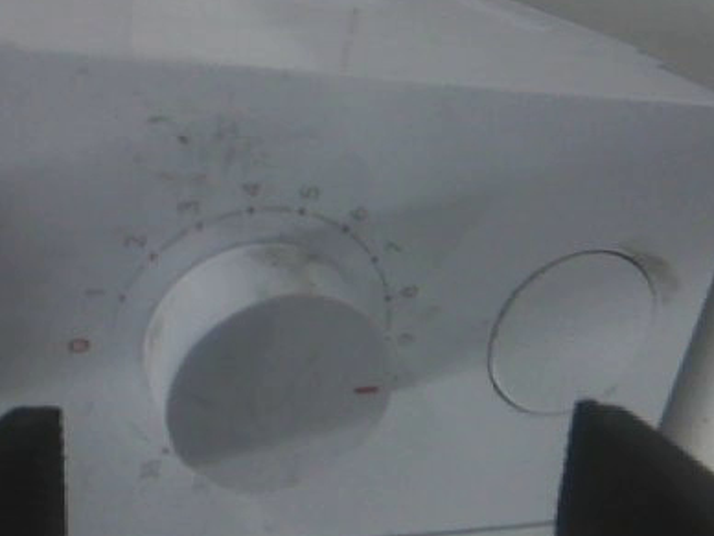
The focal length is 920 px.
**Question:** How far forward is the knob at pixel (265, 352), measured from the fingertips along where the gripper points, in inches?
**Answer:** The knob at pixel (265, 352) is 0.9 inches ahead.

